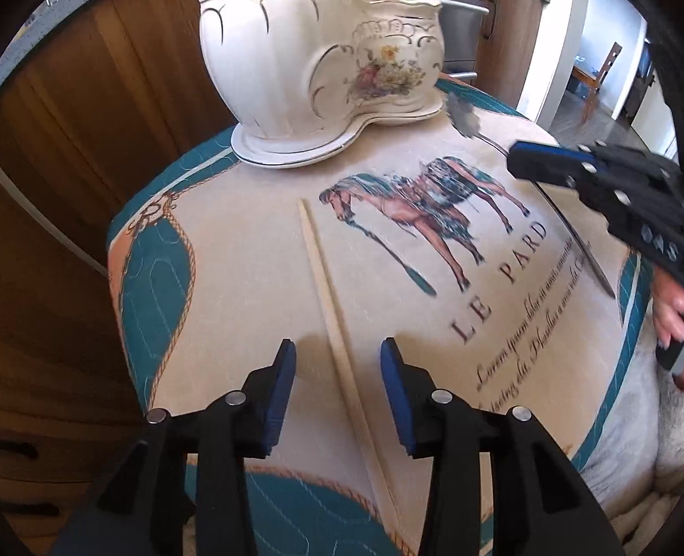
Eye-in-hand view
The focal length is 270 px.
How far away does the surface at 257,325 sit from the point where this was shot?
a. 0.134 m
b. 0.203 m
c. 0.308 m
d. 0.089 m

a

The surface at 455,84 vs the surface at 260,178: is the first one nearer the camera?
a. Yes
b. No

b

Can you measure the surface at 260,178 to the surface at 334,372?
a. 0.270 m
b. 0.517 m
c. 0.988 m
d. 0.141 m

d

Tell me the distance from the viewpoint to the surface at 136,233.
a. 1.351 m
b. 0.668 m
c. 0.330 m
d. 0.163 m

d

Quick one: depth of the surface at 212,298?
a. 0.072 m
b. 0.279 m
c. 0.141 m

c

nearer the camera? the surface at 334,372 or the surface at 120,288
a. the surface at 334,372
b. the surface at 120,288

a

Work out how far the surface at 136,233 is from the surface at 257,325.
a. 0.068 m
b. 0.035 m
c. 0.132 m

c

